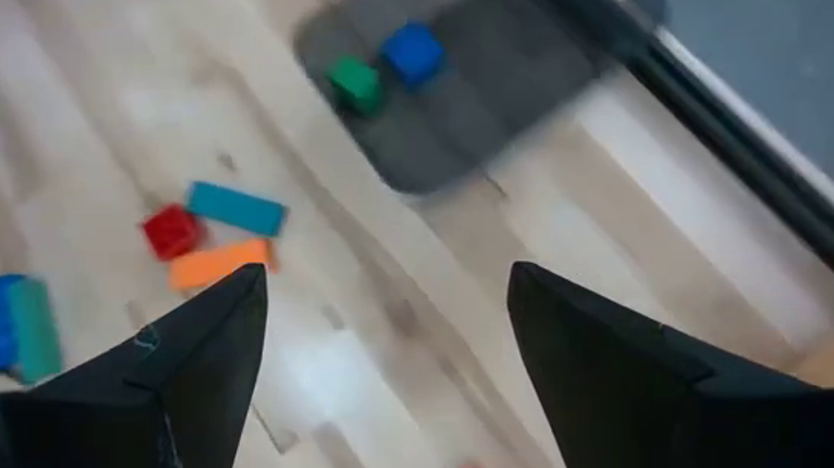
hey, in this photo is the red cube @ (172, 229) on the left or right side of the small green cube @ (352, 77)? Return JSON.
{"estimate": "left"}

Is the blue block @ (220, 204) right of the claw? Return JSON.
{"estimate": false}

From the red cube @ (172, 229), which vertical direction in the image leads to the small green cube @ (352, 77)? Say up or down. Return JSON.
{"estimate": "up"}

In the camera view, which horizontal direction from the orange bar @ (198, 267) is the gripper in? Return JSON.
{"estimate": "right"}

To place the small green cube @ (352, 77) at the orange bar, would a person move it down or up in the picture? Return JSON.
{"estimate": "down"}

